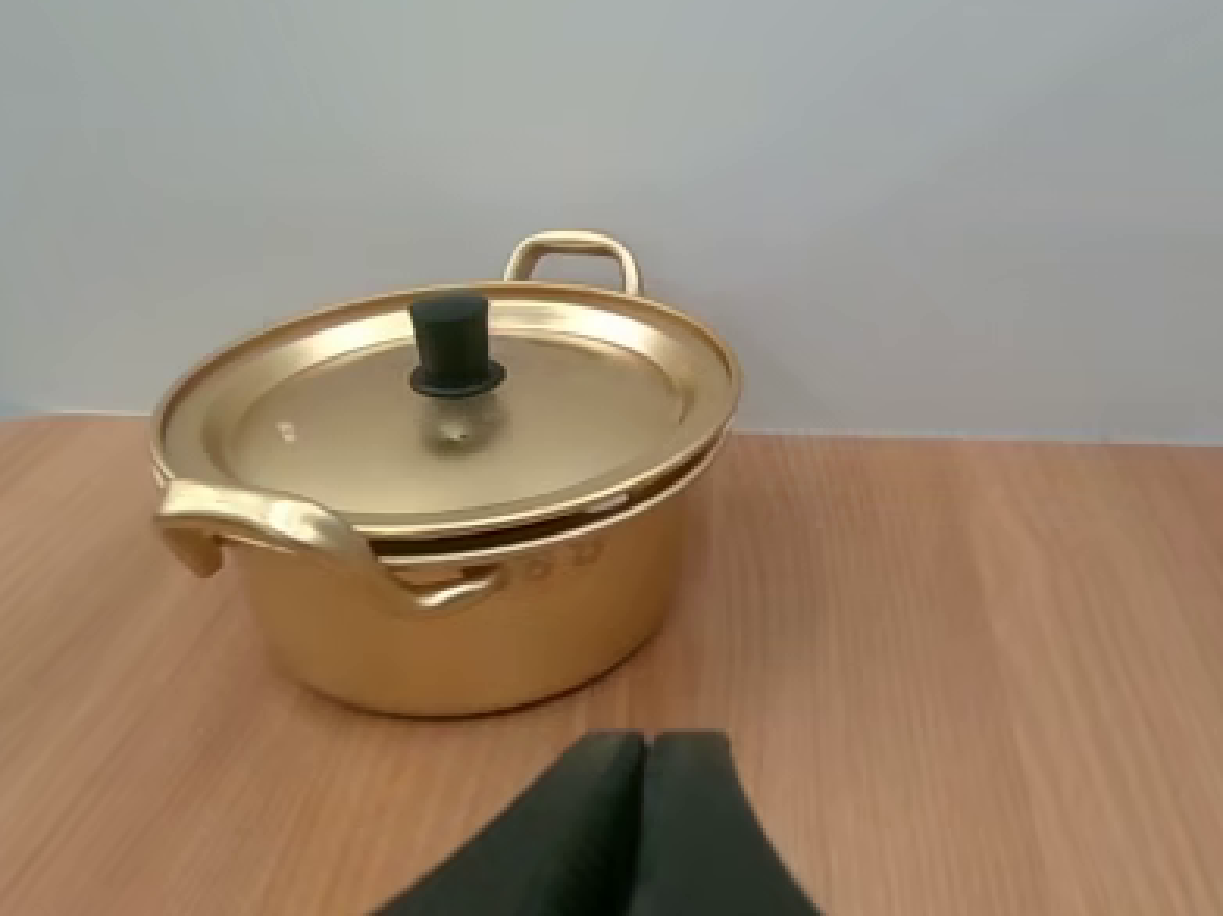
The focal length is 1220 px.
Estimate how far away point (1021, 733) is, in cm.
34.6
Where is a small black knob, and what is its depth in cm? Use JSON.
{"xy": [455, 348], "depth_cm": 34.6}
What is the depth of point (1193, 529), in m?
0.445
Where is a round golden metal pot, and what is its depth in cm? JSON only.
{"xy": [467, 620], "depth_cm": 32.1}
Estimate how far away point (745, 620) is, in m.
0.390
